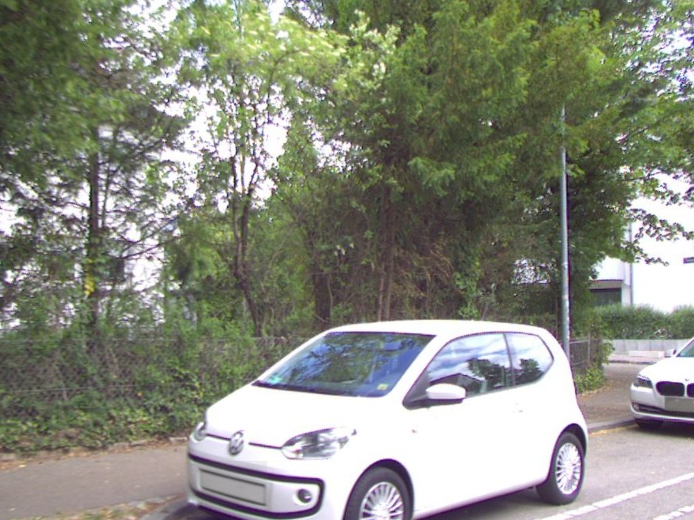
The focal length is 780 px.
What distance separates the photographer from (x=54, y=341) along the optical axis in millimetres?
7465

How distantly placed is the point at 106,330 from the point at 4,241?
5.60 feet

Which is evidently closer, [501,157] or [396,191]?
[501,157]

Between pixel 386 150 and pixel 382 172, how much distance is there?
3.64ft

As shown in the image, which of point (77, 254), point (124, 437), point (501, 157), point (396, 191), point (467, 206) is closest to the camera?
point (124, 437)

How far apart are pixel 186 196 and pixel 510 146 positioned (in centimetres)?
439

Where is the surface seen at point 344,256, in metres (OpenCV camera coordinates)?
(-0.06, -0.04, 10.93)

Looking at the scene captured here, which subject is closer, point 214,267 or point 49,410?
point 49,410

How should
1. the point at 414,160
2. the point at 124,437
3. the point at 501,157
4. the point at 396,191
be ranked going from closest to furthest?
the point at 124,437 → the point at 414,160 → the point at 501,157 → the point at 396,191

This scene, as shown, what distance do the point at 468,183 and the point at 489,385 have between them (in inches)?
192

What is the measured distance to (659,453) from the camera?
9.10 metres

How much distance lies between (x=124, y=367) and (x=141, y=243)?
5.38ft

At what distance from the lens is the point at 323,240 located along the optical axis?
11436mm

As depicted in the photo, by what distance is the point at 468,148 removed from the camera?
35.1ft

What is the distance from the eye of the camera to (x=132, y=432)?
26.1ft

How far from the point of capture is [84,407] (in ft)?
25.1

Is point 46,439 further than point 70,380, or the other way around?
point 70,380

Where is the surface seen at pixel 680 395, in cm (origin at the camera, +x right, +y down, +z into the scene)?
(431, 173, 1082)

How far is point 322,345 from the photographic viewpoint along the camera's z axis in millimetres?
6420

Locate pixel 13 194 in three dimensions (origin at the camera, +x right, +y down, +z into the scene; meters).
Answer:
(-4.27, -0.82, 9.63)

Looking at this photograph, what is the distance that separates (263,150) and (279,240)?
5.02ft

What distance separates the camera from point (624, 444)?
31.6 ft

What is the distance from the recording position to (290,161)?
11043mm
